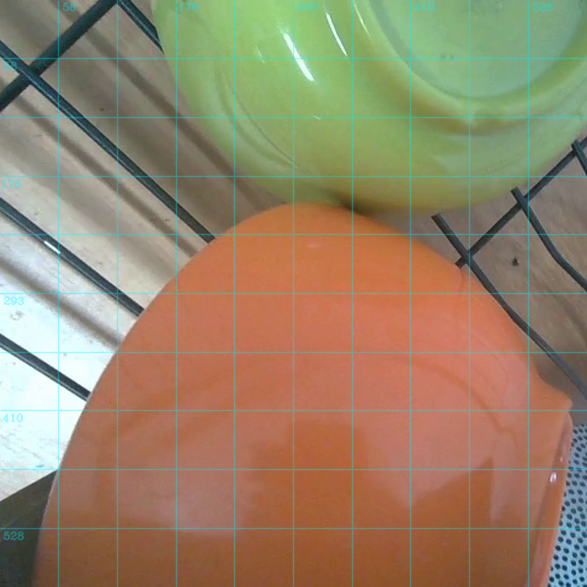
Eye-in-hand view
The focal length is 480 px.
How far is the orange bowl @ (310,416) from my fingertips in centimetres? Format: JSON {"answer_cm": 3}
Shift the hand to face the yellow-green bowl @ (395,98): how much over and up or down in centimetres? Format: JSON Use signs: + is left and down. {"left_cm": 0, "down_cm": -7}
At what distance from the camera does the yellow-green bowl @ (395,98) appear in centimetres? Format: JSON {"answer_cm": 9}
